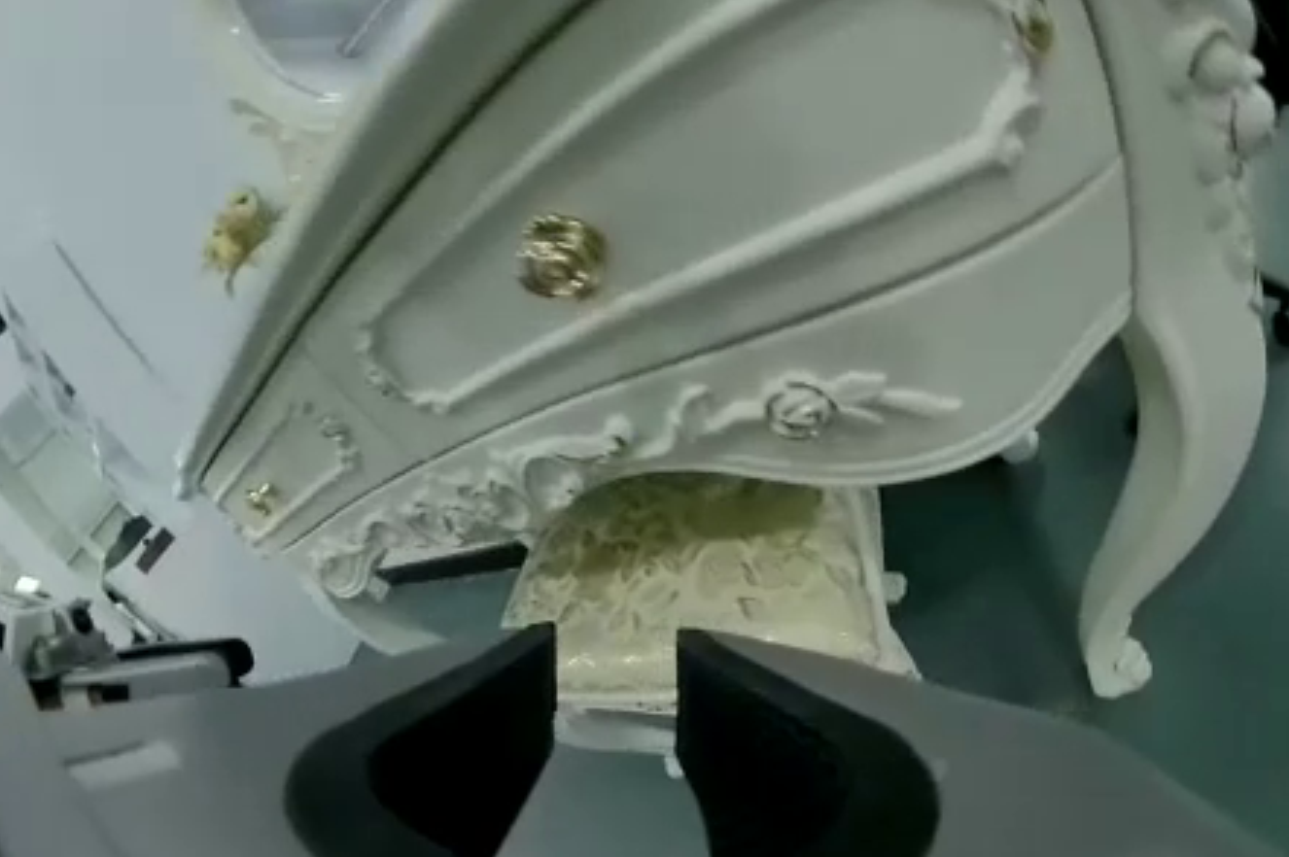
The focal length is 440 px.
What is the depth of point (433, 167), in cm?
14.1
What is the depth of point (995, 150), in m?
0.09
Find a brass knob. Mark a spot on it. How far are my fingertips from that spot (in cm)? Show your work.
Where the fingertips would meet: at (588, 629), depth: about 10.7 cm
Brass knob: at (561, 252), depth: about 13.7 cm
Forward = object depth - fingertip depth = 13.7 - 10.7 = 3.0 cm
Right of the fingertips: about -1.1 cm
Down from the fingertips: about -10.8 cm
Total distance = sqrt(forward^2 + right^2 + down^2) = sqrt(3.0^2 + (-1.1)^2 + (-10.8)^2) = 11.3 cm
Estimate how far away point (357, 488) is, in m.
0.33
